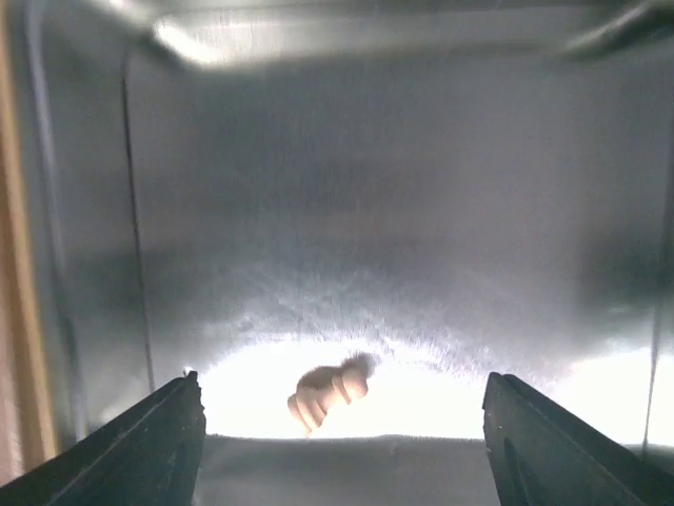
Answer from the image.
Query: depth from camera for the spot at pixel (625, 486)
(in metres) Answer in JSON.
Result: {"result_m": 0.052}
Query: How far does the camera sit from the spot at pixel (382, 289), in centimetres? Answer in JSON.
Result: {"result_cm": 14.6}
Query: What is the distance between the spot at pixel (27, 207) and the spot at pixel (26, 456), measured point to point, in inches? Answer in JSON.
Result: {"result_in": 3.4}
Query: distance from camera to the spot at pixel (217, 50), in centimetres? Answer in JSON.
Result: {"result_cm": 13.6}
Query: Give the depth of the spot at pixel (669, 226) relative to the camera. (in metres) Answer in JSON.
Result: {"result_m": 0.136}
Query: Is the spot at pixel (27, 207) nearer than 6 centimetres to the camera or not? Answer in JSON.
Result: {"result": false}
